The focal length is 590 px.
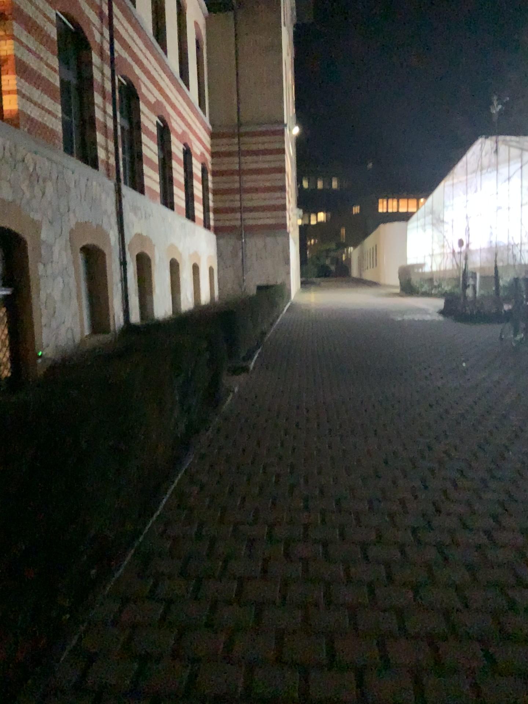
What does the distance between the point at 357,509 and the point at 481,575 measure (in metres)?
0.87

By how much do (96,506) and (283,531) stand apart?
1008 millimetres

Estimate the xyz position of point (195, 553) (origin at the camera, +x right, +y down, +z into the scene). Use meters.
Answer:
(-0.34, 1.06, 2.98)

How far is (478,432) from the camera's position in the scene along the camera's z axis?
4.89m

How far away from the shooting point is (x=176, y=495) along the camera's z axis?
146 inches

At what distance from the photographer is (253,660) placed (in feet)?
7.05

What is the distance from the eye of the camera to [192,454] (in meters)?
4.52

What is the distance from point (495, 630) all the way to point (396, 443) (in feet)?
7.91

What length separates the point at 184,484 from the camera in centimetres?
389

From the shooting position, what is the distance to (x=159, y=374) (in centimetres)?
427

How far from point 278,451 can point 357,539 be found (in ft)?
4.93

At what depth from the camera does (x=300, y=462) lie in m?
4.28

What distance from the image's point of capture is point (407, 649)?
7.29 ft

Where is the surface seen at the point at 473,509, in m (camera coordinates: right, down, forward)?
(1.23, 0.96, 3.44)

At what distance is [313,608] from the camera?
250 centimetres

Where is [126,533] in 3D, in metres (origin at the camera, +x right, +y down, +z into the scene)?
(-0.74, 1.03, 3.19)

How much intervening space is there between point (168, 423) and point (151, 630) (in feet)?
7.36
